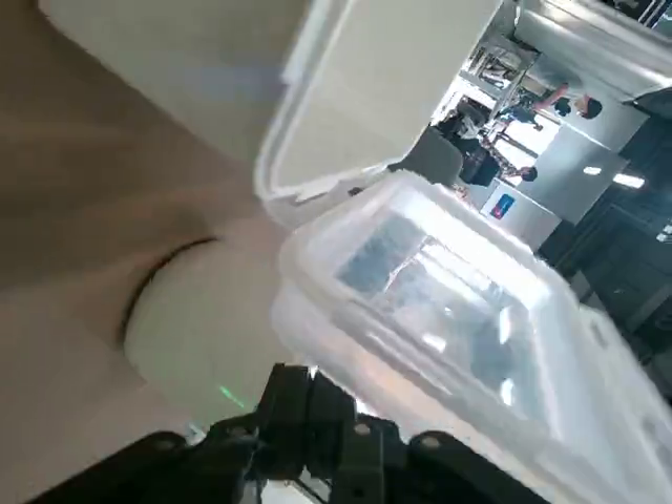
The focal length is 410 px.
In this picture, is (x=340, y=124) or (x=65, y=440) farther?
(x=65, y=440)

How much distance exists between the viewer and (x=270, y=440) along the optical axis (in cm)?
10.7

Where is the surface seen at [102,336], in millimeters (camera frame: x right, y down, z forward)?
(-175, 59, 299)

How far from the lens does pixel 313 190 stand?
16.5cm

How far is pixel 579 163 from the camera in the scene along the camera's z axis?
5612 mm

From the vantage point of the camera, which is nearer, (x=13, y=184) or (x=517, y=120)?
(x=13, y=184)

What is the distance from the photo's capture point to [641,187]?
5.37 m

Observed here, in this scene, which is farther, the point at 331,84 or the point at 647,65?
the point at 647,65

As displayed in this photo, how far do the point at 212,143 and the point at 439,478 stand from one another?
0.10 metres

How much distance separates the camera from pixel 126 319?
31.3cm

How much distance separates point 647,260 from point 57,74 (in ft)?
22.33

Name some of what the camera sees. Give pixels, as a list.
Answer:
- translucent white plastic rectangular lid (453,303)

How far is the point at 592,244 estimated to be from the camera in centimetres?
577.8

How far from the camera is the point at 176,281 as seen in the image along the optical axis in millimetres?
300

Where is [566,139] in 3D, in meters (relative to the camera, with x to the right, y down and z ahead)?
(3.158, -1.631, 5.601)

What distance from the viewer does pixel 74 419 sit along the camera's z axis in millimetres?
335

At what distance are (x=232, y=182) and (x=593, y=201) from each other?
6.51 m

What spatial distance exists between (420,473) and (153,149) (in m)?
0.21
